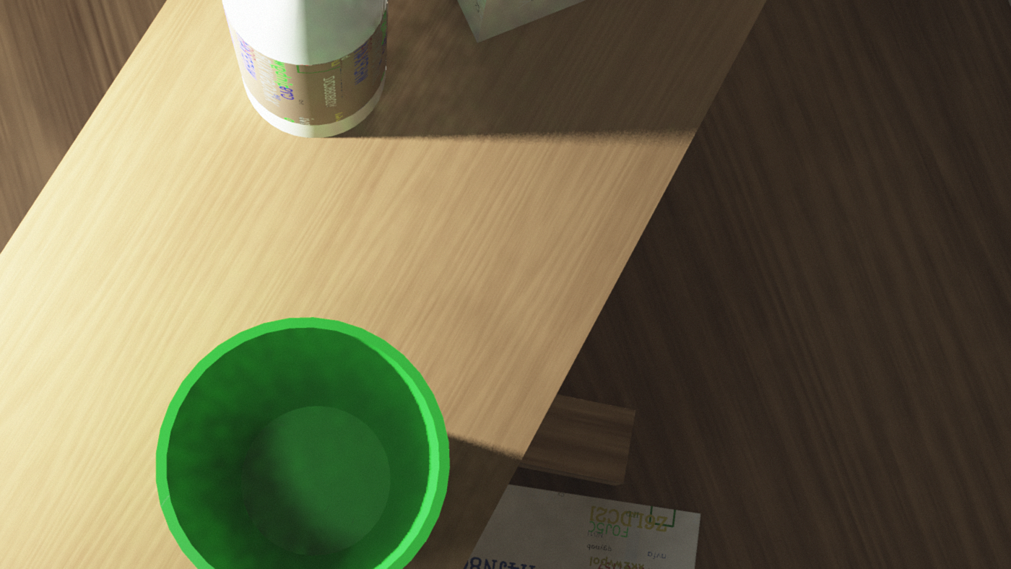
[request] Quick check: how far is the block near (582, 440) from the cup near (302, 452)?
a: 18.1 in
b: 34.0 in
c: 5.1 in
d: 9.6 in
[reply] a
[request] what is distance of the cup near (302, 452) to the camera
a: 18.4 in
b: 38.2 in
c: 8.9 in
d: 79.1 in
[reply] a
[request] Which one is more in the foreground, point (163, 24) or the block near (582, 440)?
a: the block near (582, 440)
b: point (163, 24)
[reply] b
